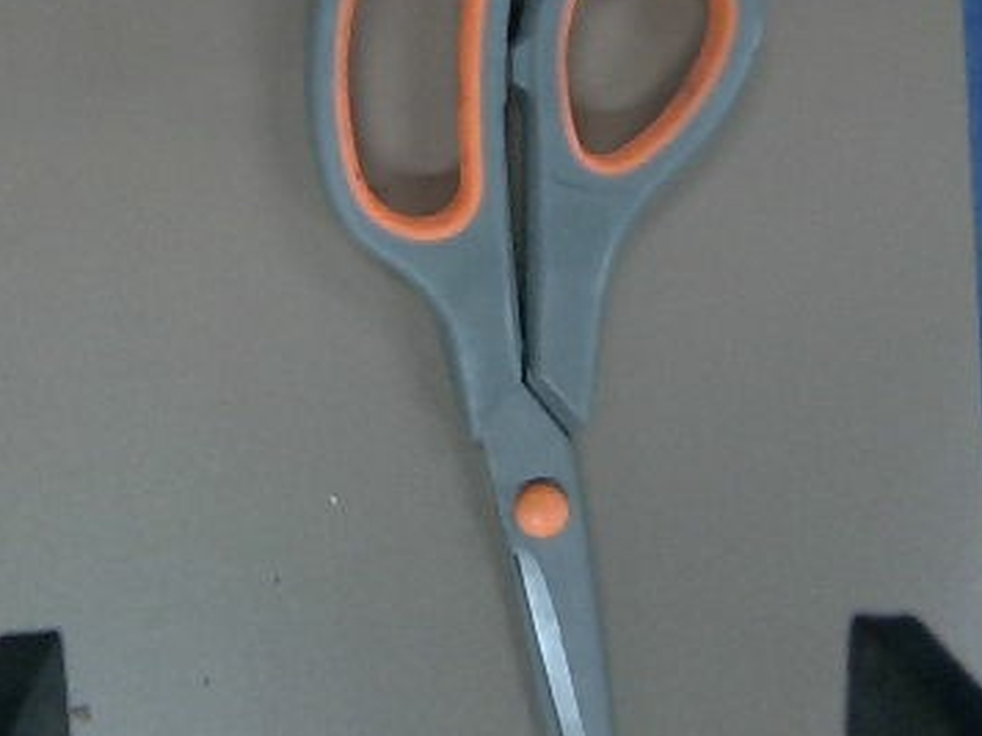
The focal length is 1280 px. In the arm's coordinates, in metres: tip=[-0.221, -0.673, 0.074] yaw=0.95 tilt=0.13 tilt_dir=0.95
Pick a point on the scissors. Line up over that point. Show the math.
Scissors: at (522, 329)
Spot straight below the gripper: (367, 462)
Error right in the image ~ 0.028 m
Error up in the image ~ 0.025 m
Image right, in the arm's axes = (cos(yaw), sin(yaw)) = (cos(0.95), sin(0.95)) = (0.582, 0.813)
Image up, in the arm's axes = (-sin(yaw), cos(yaw)) = (-0.813, 0.582)
Move = error right * image right + error up * image up = 0.028 * (0.582, 0.813) + 0.025 * (-0.813, 0.582) = (-0.004, 0.037) m
Target = tip + move = (-0.221, -0.673) + (-0.004, 0.037) = (-0.225, -0.636) m
Length of the move = sqrt((-0.004)**2 + 0.037**2) = 0.037 m
Already lined up (within 0.02 m)? 0.037 >= 0.02, so no
